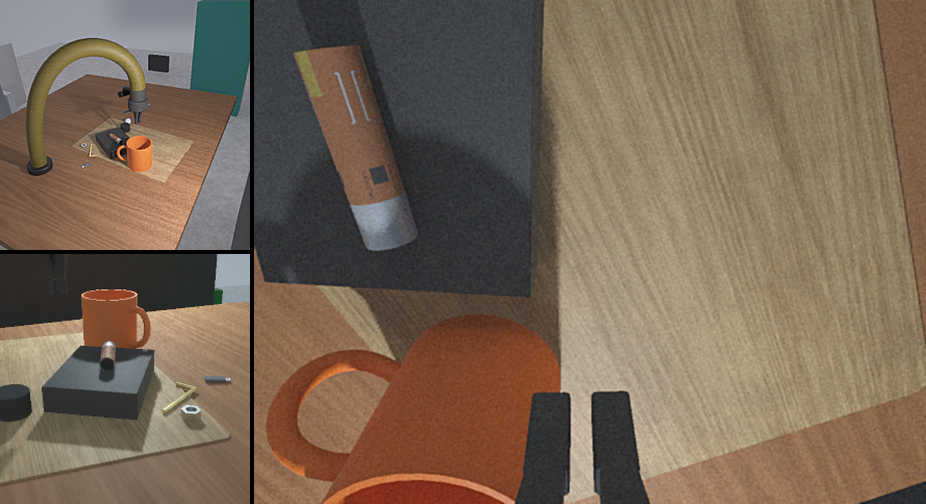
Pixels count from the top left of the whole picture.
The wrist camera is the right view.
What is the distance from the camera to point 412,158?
0.156m

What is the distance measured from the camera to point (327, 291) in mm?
217

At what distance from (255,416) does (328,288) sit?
0.111 meters

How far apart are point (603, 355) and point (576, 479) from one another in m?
0.103

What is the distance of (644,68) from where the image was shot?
17.4 centimetres

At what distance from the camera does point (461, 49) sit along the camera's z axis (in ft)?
0.462

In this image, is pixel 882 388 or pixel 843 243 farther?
pixel 882 388

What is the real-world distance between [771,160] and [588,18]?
0.325ft

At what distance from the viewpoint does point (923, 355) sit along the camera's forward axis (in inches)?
9.46

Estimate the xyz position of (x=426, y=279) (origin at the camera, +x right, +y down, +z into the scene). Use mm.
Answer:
(-68, 12, 178)

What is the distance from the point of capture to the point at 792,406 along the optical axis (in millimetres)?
255

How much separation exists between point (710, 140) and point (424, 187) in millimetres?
120

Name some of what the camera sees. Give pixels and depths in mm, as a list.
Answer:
- battery [357,142]: 136 mm
- box [436,133]: 152 mm
- mug [429,416]: 162 mm

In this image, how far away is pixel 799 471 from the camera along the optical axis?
0.283m

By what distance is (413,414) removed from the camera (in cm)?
16.4

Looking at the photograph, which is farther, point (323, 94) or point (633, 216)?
point (633, 216)

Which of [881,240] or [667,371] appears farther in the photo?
[667,371]

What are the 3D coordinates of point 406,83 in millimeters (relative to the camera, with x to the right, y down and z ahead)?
(-62, -57, 145)
